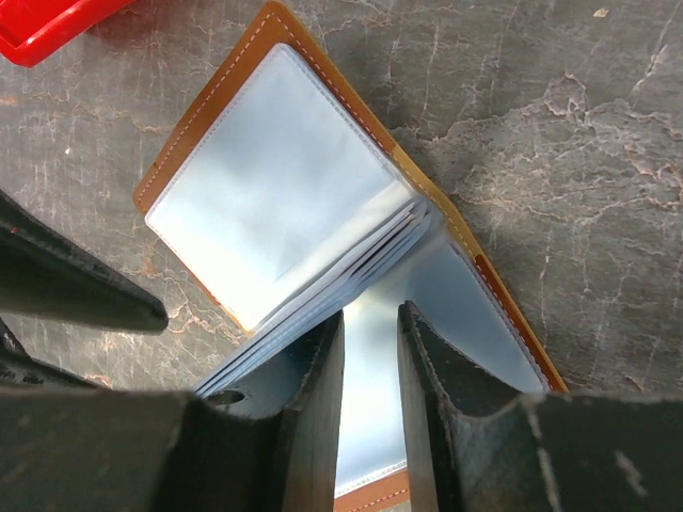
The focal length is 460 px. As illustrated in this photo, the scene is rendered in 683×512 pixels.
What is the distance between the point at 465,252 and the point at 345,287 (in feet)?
0.142

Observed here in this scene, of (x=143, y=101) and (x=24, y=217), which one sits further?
(x=143, y=101)

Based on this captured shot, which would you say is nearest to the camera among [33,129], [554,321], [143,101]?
[554,321]

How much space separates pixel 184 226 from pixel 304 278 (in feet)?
0.170

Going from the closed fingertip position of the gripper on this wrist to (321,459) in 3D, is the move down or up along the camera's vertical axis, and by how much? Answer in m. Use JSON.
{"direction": "down", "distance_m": 0.020}

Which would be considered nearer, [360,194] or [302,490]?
[302,490]

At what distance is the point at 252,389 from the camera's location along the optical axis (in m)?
0.079

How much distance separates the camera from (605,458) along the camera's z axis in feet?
0.099

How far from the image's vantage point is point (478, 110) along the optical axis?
138 millimetres

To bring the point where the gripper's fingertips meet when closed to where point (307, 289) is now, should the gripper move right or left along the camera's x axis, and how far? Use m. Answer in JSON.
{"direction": "left", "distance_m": 0.021}

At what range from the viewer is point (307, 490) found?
0.228 ft

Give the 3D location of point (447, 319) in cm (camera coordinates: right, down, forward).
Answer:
(3.5, 2.1, 14.8)

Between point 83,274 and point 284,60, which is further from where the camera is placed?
point 284,60

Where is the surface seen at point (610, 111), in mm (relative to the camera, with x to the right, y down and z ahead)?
(71, -38, 116)

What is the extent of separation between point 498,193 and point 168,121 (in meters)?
0.169

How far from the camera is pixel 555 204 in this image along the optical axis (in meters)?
0.126

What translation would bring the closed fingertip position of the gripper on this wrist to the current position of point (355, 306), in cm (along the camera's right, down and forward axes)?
(-0.4, 0.1, 1.7)

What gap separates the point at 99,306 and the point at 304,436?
0.279ft

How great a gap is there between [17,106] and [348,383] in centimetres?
31.7

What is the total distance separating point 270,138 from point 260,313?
0.225ft

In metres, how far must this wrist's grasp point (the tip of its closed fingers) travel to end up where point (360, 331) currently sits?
0.020

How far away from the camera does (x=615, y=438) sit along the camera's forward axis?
0.031m

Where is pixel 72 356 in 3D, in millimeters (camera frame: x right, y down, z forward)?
(-174, 66, 311)

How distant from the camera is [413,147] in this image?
0.498 ft

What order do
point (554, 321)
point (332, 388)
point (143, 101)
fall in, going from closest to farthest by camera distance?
point (332, 388) < point (554, 321) < point (143, 101)

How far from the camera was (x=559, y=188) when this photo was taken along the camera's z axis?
12.5 centimetres

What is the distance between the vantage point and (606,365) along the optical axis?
12.1cm
